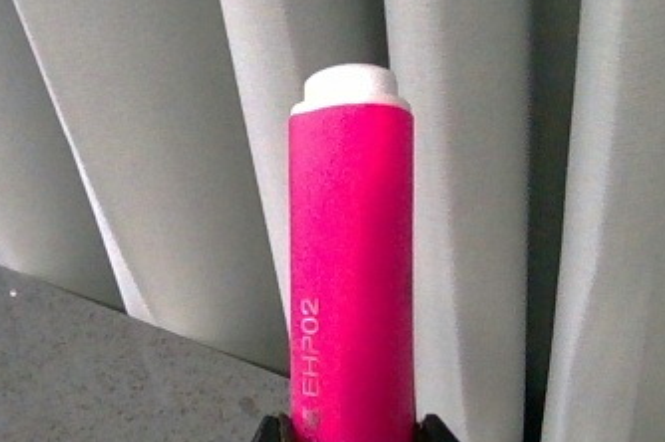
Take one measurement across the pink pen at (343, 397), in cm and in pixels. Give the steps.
Physical size ≈ 1.4 cm
Opposite edges: (291, 397), (412, 399)
Apparent size = √((412 - 291)² + (399 - 397)²) = 121 px
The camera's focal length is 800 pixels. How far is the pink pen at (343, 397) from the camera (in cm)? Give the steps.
Distance from the camera = focal length · physical size / apparent size = 800 · 1.4 / 121 = 9.3 cm
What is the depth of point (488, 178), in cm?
27.5
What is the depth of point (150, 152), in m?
0.389
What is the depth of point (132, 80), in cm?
36.1
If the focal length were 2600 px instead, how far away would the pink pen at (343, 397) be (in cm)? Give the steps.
Distance from the camera = focal length · physical size / apparent size = 2600 · 1.4 / 121 = 30.1 cm
